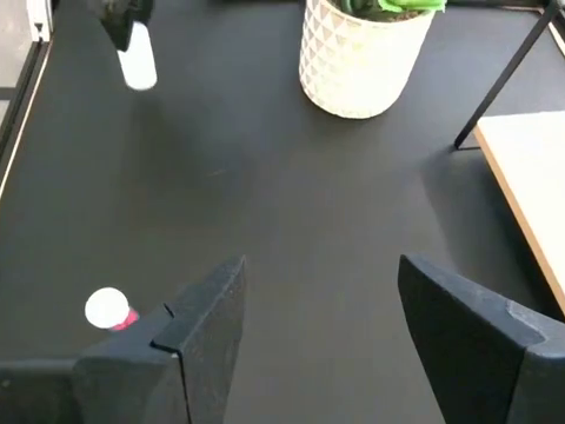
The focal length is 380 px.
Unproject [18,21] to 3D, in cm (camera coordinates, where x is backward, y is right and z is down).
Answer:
(-48.8, -33.0, -23.8)

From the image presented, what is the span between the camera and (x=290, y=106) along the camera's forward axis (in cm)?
45.6

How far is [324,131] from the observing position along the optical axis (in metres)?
0.442

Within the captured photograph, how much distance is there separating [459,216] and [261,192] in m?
0.209

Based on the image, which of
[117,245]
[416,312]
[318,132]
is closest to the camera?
[416,312]

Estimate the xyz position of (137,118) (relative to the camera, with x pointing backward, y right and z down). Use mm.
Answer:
(-431, -161, -104)

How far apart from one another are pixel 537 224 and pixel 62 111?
0.499 m

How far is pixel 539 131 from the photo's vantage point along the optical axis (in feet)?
1.319

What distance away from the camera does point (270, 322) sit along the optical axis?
0.333m

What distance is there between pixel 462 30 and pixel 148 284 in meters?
0.549

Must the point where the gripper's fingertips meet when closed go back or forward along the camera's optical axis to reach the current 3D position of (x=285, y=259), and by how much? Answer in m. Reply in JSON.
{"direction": "forward", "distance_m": 0.253}

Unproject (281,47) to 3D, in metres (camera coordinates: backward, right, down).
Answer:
(-0.505, -0.001, -0.216)

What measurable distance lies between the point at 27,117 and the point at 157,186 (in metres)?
0.169

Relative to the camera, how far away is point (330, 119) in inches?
17.77

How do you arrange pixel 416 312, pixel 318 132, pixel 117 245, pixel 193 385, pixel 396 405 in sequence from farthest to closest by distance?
pixel 318 132, pixel 117 245, pixel 396 405, pixel 416 312, pixel 193 385

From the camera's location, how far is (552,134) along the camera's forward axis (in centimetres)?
40.1

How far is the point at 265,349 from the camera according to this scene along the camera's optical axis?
0.322 meters

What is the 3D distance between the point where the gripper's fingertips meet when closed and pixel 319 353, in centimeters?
23.6

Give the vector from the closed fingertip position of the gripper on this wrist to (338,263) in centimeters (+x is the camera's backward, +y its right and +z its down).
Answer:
(-25.5, 3.9, 3.0)

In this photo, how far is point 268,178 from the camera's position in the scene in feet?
1.330

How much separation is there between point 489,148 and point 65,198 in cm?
42.7

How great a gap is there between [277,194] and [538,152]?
27.5cm

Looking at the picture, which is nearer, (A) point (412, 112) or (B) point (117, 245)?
(B) point (117, 245)

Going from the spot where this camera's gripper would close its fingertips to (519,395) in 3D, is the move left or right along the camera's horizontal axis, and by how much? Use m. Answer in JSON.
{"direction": "right", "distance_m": 0.023}

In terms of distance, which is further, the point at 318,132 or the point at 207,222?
the point at 318,132

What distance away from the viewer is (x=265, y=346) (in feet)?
1.059

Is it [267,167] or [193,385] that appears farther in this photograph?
[267,167]
